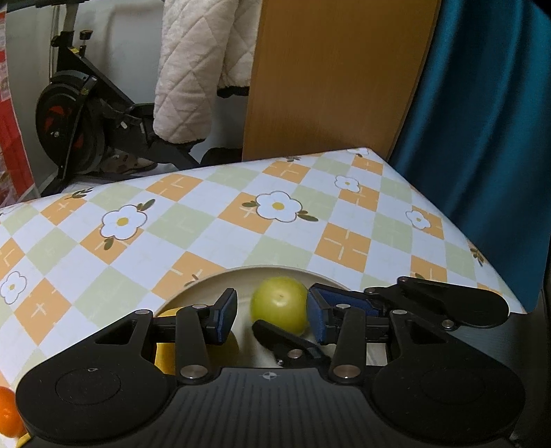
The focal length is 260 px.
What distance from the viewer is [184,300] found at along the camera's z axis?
6.89 inches

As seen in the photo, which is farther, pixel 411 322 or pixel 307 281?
pixel 307 281

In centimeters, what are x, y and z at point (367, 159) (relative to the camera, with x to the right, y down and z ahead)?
(16.9, -11.9, 44.9)

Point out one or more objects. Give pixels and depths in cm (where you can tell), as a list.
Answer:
- cream plate (207,281): 18.8 cm
- teal curtain (492,102)
- wooden panel (332,75): 41.0 cm
- yellow fruit (164,353)
- orange fruit (7,409)
- green round fruit (279,304): 16.5 cm

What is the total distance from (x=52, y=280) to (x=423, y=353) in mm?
289

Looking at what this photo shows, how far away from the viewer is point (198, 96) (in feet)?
1.826

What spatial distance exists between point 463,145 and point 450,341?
48.1 centimetres

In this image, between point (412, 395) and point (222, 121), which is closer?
point (412, 395)

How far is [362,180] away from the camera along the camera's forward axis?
0.382 meters

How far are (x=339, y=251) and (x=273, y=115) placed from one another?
32.8cm

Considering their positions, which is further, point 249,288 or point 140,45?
point 140,45

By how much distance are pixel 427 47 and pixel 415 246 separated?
0.378m

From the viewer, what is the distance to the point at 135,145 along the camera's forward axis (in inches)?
33.92

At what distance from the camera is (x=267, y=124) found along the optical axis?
49.2cm

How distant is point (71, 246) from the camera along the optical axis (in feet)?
0.702

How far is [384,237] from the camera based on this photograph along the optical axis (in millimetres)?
294

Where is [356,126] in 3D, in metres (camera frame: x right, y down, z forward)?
(0.162, -0.193, 0.477)

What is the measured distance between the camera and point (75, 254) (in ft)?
0.686
